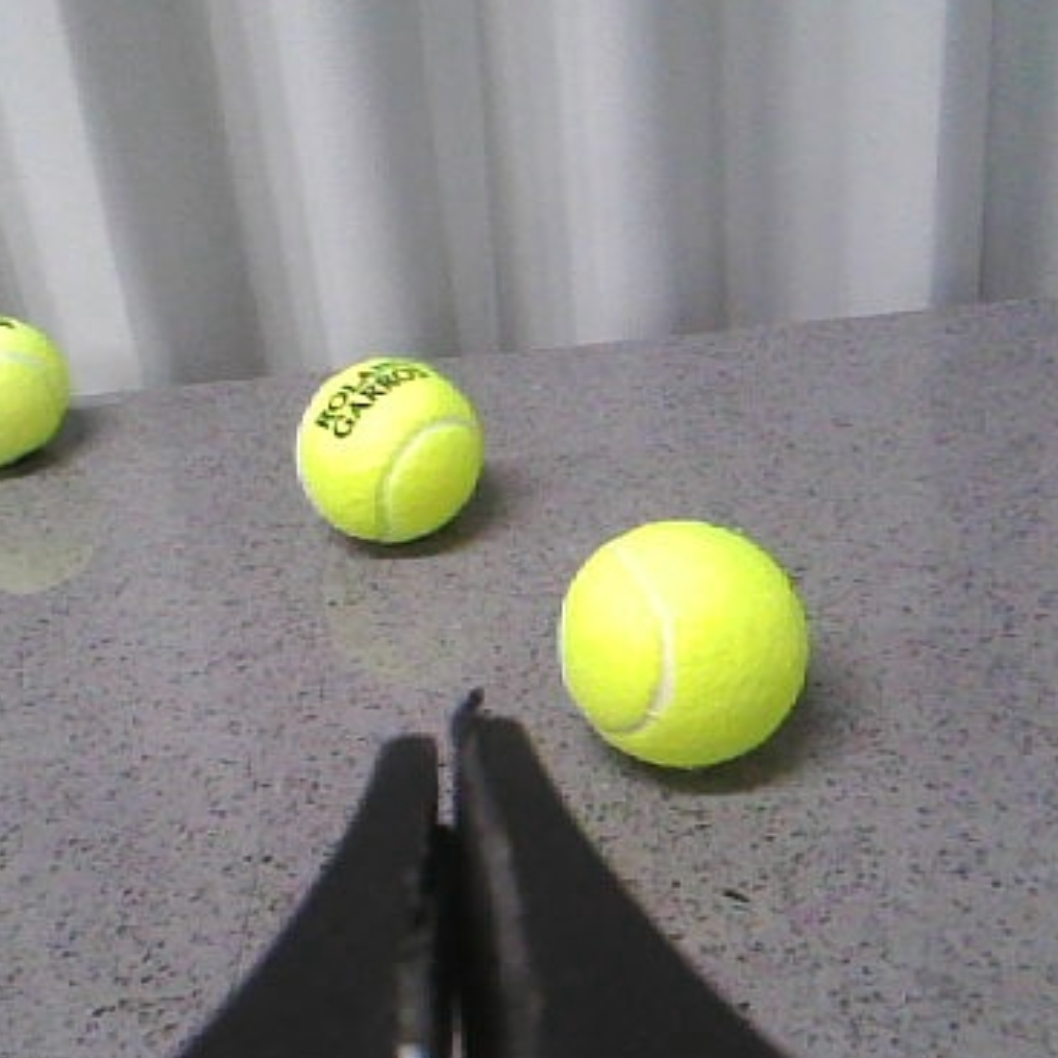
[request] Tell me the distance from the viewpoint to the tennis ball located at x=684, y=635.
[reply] About 36.2 centimeters.
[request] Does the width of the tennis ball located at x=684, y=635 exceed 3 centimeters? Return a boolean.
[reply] True
